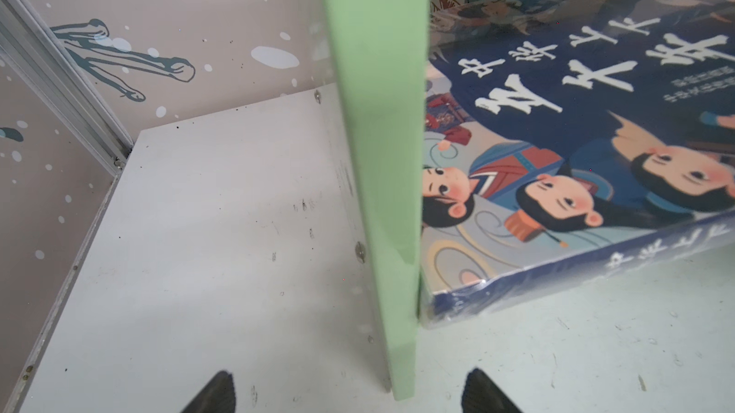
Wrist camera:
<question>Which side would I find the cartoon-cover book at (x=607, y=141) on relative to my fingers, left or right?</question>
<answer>right</answer>
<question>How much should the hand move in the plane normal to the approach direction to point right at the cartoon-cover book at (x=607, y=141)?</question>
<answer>right by 9.6 centimeters, up by 5.7 centimeters</answer>
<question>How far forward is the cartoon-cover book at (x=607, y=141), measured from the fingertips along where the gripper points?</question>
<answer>4.8 centimeters</answer>
